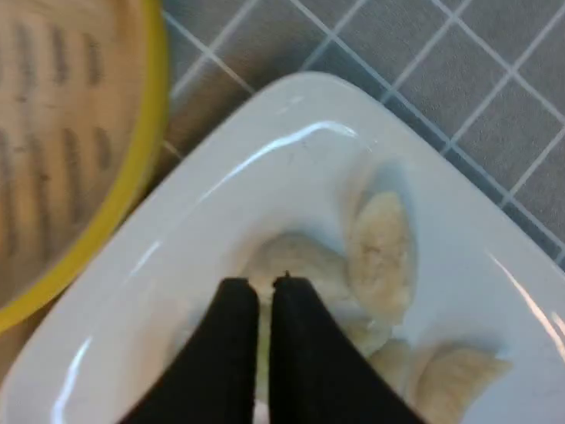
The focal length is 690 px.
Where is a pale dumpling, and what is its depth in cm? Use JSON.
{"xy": [380, 242], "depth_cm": 31.6}
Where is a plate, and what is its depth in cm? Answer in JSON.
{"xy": [312, 148], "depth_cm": 32.3}
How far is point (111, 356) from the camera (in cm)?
31.2
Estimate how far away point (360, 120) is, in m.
0.31
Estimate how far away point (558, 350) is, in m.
0.34
